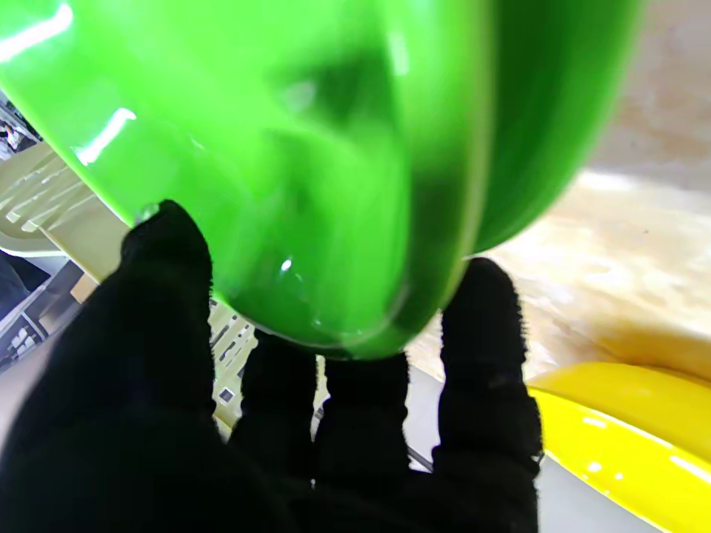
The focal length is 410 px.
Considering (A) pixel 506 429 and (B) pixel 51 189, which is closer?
(A) pixel 506 429

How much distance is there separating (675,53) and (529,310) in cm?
16.1

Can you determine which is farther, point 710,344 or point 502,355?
point 710,344

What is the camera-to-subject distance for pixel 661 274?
16.6 cm

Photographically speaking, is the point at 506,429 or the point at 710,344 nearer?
the point at 506,429

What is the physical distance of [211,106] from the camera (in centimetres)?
13.4

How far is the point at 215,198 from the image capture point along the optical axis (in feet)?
0.476

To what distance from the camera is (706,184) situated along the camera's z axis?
5.04 inches

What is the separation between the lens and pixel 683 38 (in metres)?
0.104

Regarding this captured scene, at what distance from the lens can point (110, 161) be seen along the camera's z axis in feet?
0.455

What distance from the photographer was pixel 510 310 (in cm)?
11.1

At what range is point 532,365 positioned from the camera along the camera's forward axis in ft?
1.013

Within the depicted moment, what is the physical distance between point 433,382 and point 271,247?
485mm

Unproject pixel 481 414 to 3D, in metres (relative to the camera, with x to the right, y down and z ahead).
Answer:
(0.029, 0.036, 0.102)

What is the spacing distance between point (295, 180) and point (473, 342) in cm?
7.3

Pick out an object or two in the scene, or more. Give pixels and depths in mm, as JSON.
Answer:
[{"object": "glossy green wall", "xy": [296, 164], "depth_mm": 131}]

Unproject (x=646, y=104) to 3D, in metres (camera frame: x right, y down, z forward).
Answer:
(0.075, -0.042, 0.120)
